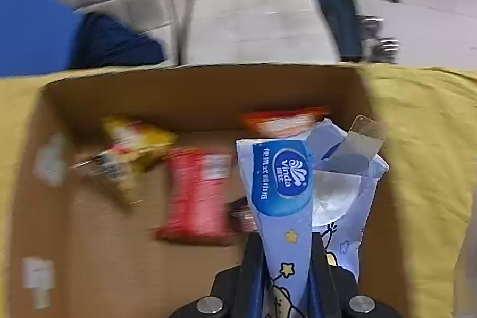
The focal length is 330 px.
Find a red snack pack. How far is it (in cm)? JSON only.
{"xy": [195, 199], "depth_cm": 31.0}
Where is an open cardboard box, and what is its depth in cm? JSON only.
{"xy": [33, 199], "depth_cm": 24.4}
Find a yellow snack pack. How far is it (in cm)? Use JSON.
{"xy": [129, 149], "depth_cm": 31.1}
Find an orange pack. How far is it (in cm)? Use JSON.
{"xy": [281, 122], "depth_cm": 32.9}
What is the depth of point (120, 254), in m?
0.309
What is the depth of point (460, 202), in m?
0.378
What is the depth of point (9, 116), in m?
0.358
